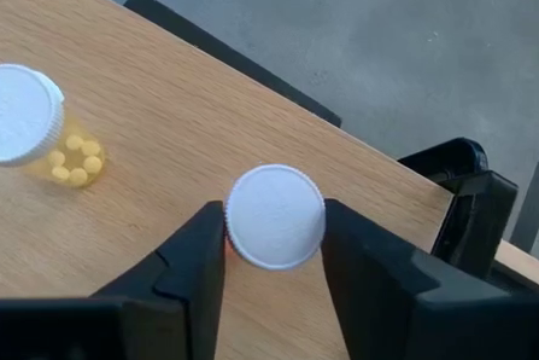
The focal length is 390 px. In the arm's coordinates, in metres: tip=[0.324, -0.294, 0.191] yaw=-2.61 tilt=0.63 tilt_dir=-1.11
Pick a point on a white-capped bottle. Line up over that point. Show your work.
White-capped bottle: at (273, 216)
Spot straight below the gripper: (277, 216)
Error right in the picture ≈ -0.003 m
Error up in the picture ≈ -0.002 m
Picture right, in the arm's axes = (cos(yaw), sin(yaw)) = (cos(-2.61), sin(-2.61)) = (-0.862, -0.507)
Picture up, in the arm's axes = (-sin(yaw), cos(yaw)) = (0.507, -0.862)
Move = error right × picture right + error up × picture up = -0.003 × (-0.862, -0.507) + (-0.002) × (0.507, -0.862) = (0.002, 0.003) m
Goal = tip + move = (0.324, -0.294) + (0.002, 0.003) = (0.326, -0.291) m
Length of the move = √(0.002² + 0.003²) = 0.004 m
Already lined up (within 0.02 m)? 0.004 < 0.02, so yes
